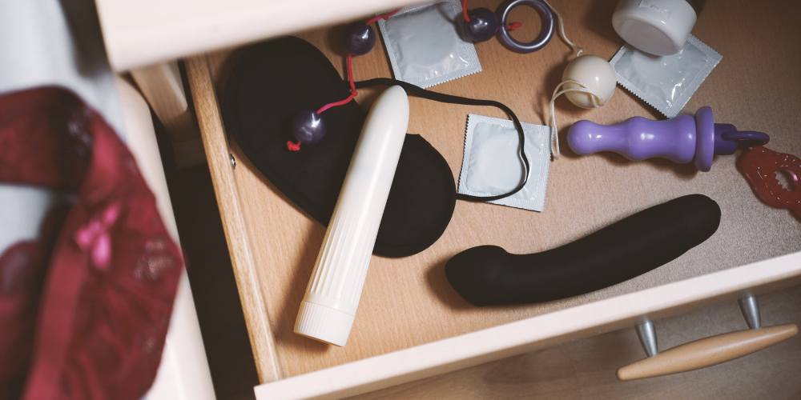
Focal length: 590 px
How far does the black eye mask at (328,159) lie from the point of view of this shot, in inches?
15.1 in
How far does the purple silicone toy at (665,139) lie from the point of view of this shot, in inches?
15.3 in
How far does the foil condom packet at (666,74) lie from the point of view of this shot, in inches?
16.2 in
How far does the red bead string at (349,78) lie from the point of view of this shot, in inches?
15.3 in
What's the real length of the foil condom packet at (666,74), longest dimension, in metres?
0.069 m
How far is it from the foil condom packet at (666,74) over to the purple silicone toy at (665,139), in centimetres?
5.4 cm
